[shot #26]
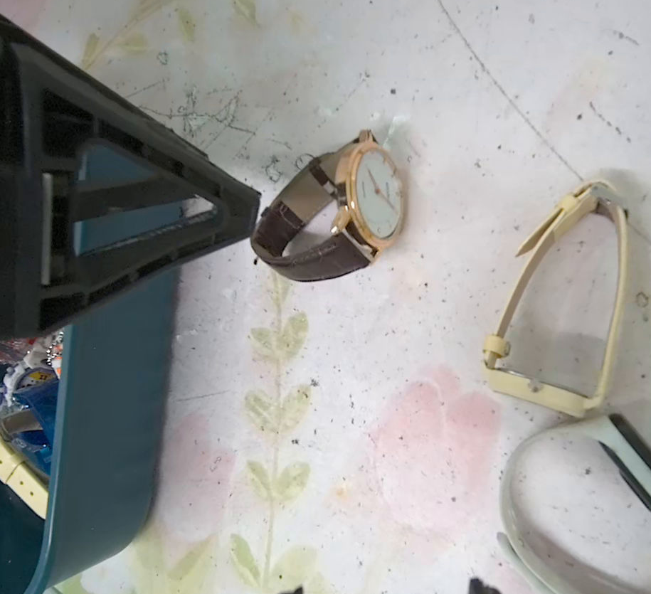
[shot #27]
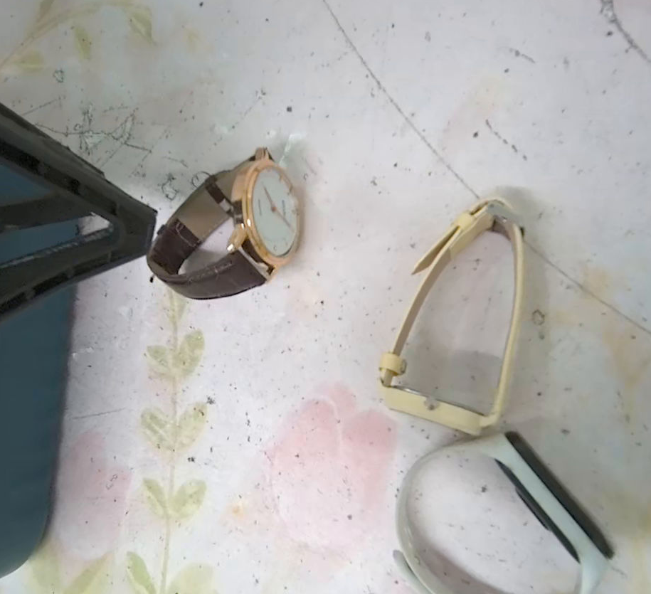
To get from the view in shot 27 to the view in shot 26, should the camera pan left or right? left
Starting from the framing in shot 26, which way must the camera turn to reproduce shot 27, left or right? right
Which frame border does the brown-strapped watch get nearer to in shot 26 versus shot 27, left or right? right
